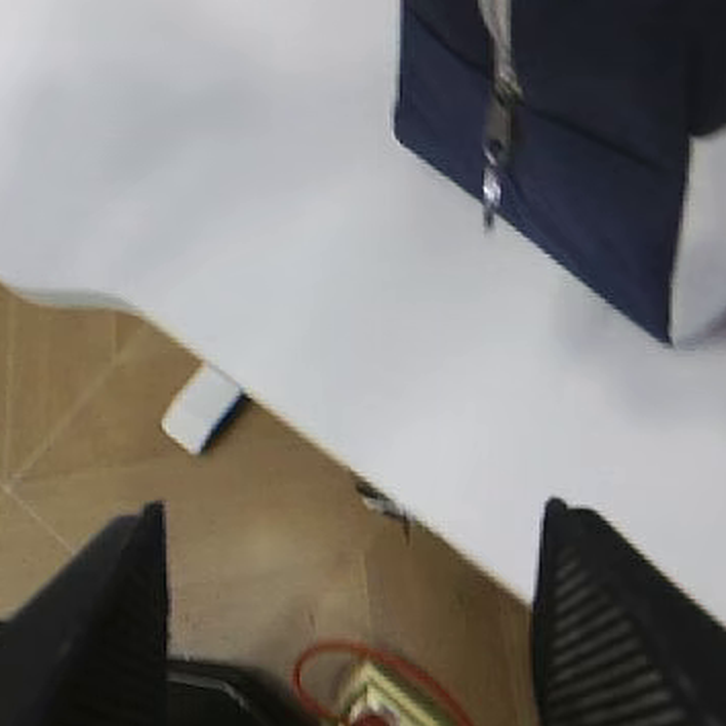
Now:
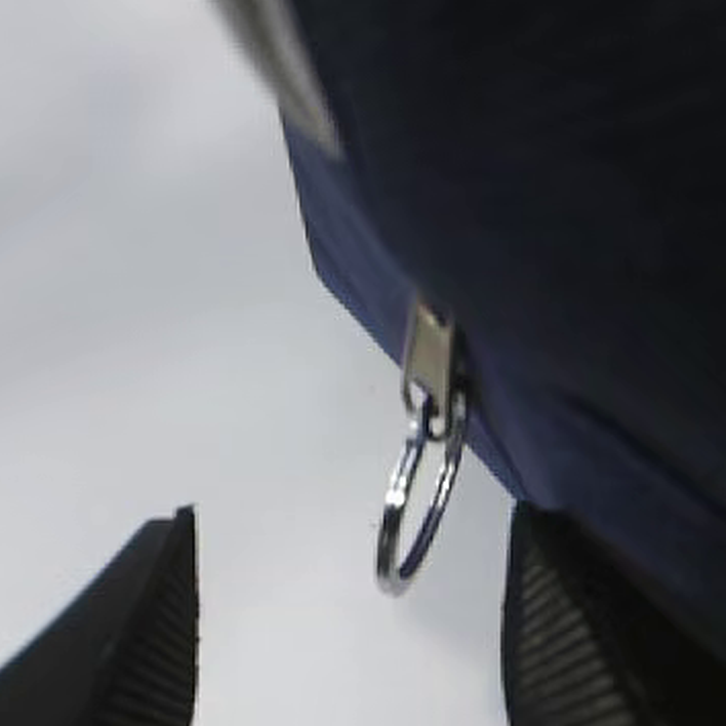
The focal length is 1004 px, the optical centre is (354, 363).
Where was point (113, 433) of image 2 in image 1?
[289, 244]
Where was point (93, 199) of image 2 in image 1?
[235, 123]
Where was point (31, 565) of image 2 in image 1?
[261, 314]
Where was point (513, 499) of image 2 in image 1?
[517, 237]
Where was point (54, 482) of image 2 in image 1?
[261, 273]
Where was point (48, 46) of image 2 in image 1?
[177, 34]
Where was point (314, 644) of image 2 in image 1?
[428, 320]
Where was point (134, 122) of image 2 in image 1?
[249, 75]
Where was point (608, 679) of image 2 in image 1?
on the gripper
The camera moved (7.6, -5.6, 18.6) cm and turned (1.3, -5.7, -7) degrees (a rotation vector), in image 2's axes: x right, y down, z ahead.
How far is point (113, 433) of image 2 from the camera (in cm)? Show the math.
In image 1: (289, 244)
Lens distortion: small
With the camera's turn undone = (289, 244) rotated by (-1.3, 5.7, 7) degrees = (402, 266)
Parallax in x = 402 − 113 = 289 px
Pixels from centre = 402 − 354 = 48 px
Depth = (focal length × move right − pixels from centre × move ahead) ÷ parallax = (1004 × 7.6 − 48 × 18.6) ÷ 289 = (7630.4 − 892.8) ÷ 289 = 6737.6 ÷ 289 = 23.3 cm
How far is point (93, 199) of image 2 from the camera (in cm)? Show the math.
In image 1: (235, 123)
Lens distortion: small
With the camera's turn undone = (235, 123) rotated by (-1.3, 5.7, 7) degrees = (364, 142)
Parallax in x = 364 − 93 = 271 px
Pixels from centre = 364 − 354 = 10 px
Depth = (focal length × move right − pixels from centre × move ahead) ÷ parallax = (1004 × 7.6 − 10 × 18.6) ÷ 271 = (7630.4 − 186) ÷ 271 = 7444.4 ÷ 271 = 27.5 cm
